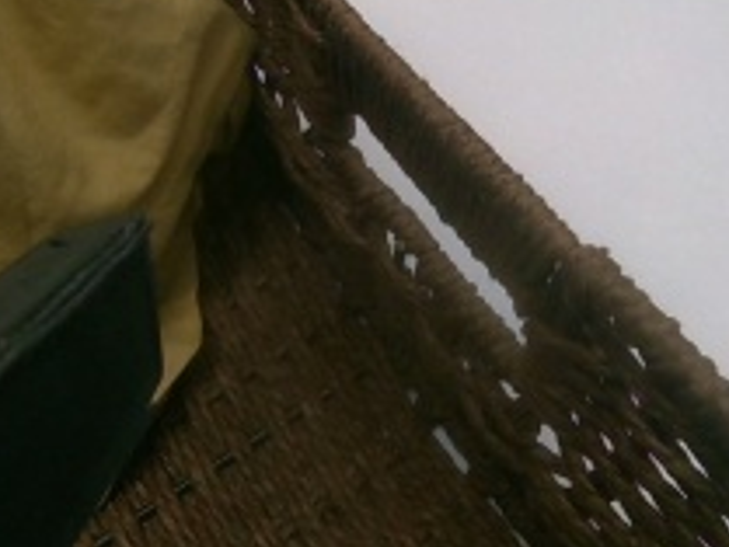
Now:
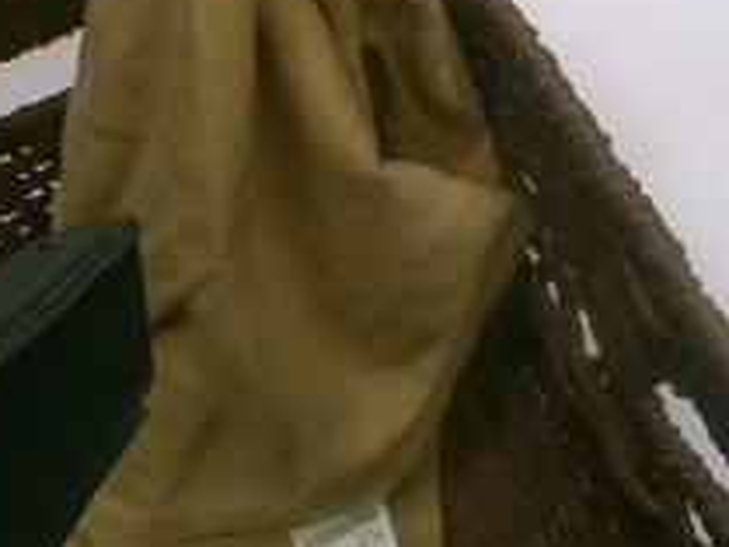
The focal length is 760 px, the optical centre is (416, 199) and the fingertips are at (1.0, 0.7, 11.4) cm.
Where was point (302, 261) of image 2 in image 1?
[21, 16]
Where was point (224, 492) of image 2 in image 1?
out of view
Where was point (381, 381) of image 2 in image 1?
[112, 148]
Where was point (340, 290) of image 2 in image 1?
[59, 47]
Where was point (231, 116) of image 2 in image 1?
out of view
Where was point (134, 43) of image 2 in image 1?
out of view
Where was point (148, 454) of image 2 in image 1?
out of view
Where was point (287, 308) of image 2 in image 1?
[7, 49]
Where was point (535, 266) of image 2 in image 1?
[263, 83]
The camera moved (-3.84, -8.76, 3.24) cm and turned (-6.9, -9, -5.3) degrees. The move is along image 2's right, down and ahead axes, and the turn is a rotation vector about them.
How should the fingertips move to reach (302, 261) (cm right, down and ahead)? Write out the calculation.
Same point in image 1: (21, 16)
Lens distortion: small
Corrected for the turn = (21, 16) rotated by (6.9, 9, 5.3) degrees = (172, -99)
Parallax in y = -99 - 261 = -360 px
Pixels from centre = -99 - 199 = -298 px
Depth = (focal length * move down - pixels from centre * move ahead) / parallax = (760 * (-8.76) - (-298) * 3.24) / (-360) = (-6657.6 - (-965.52)) / (-360) = -5692.08 / (-360) = 15.8 cm
Right of the camera = (x - centre x) * depth / focal length = (302 - 416) * 15.8 / 760 = -2.4 cm
Down from the camera = (y - centre y) * depth / focal length = (261 - 199) * 15.8 / 760 = 1.3 cm
Offset = (right, down, depth) - fingertips = (-2.4, 1.3, 15.8) - (1.0, 0.7, 11.4) = (-3.4, 0.6, 4.4) cm
Between the fingers? no
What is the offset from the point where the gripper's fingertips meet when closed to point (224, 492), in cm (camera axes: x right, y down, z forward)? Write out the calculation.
Same point in image 1: out of view, so can't triangulate
Estimated depth: about 17.3 cm
Right of the camera = (x - centre x) * depth / focal length = (224 - 416) * 17.3 / 760 = -4.4 cm
Down from the camera = (y - centre y) * depth / focal length = (492 - 199) * 17.3 / 760 = 6.7 cm
Offset = (right, down, depth) - fingertips = (-4.4, 6.7, 17.3) - (1.0, 0.7, 11.4) = (-5.4, 6.0, 5.9) cm
Between the fingers? no
